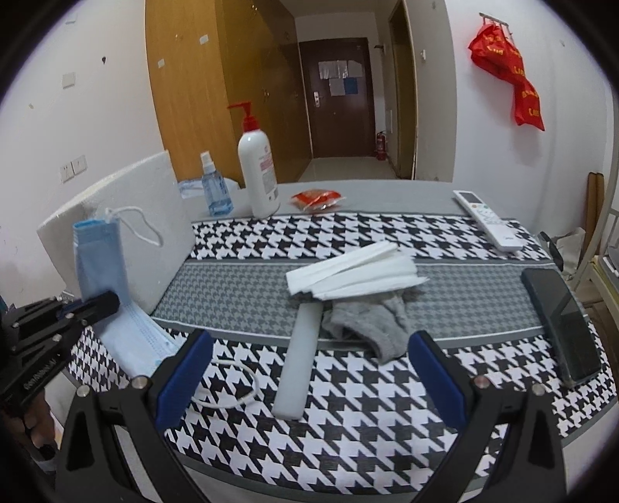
Operator: Taking the point at 129,352 as the closer one, how much farther is the point at 243,275 in meters? Answer in JSON.
Robot: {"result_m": 0.160}
Operator: Taking the point at 330,261 as the closer one, how much farther is the point at 318,65 in meters? Answer in JSON.
Robot: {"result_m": 2.402}
Operator: Taking the point at 266,449 as the closer one, how much farther is the point at 223,92 in meters? Answer in JSON.
Robot: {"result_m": 0.935}
Operator: is the camera less than 0.08m away from the point at 387,294
Answer in JSON.
Robot: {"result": false}
